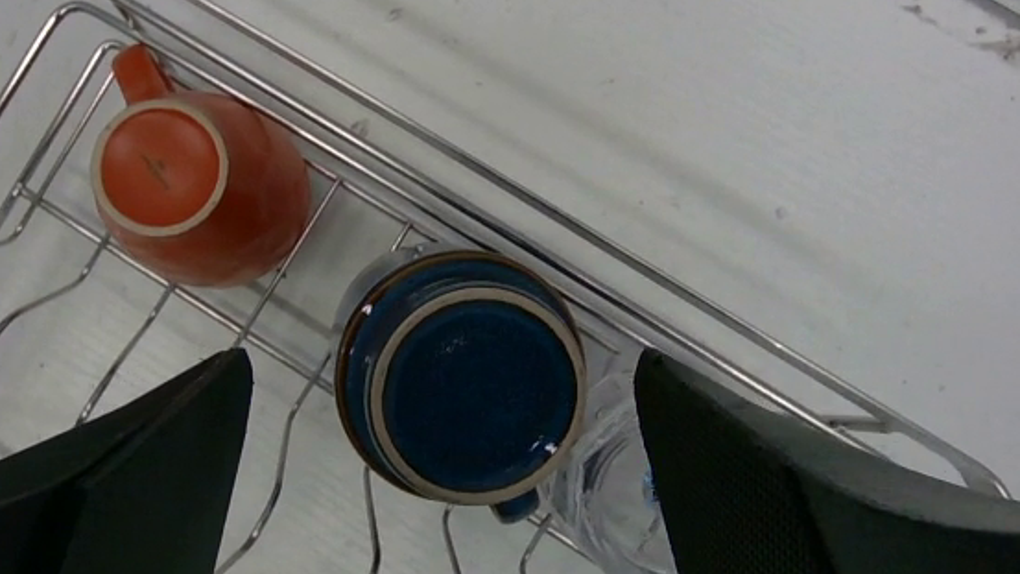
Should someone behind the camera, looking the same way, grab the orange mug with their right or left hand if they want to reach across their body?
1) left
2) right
2) right
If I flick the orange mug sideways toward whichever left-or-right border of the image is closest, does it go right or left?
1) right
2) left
2) left
